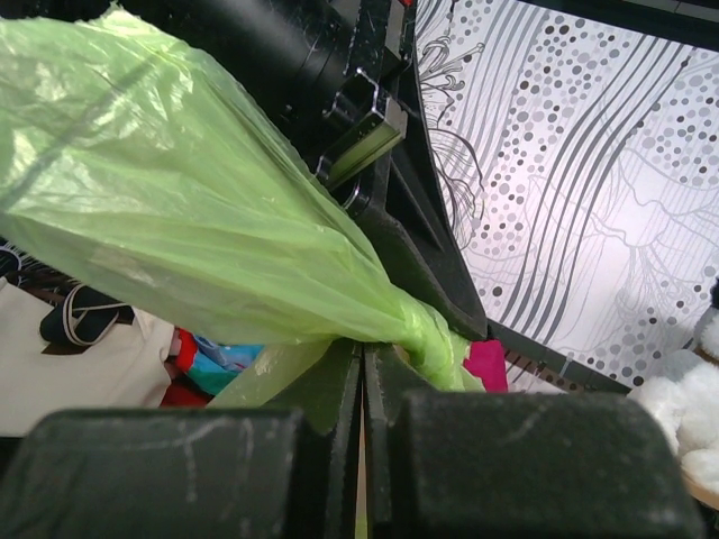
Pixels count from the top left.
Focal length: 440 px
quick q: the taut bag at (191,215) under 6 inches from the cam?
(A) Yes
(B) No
(A) Yes

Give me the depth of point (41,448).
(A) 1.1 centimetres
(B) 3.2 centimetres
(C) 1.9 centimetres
(B) 3.2 centimetres

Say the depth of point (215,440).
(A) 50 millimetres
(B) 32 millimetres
(B) 32 millimetres

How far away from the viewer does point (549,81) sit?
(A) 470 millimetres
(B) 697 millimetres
(B) 697 millimetres

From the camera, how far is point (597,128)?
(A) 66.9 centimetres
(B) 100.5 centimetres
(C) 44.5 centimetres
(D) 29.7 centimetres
(A) 66.9 centimetres

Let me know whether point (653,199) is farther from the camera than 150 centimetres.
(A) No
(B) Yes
(A) No

